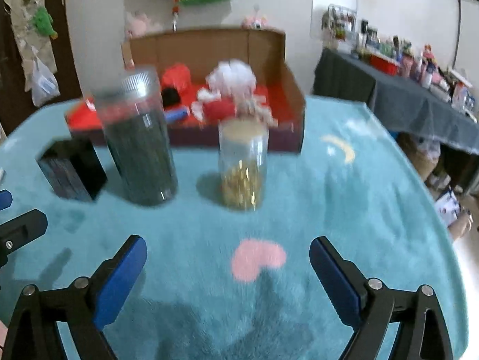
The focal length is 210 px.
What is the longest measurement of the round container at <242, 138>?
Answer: Around 8.4 centimeters, longest side.
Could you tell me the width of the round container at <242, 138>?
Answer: Close to 4.0 centimeters.
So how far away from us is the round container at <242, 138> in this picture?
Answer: Roughly 15.8 centimeters.
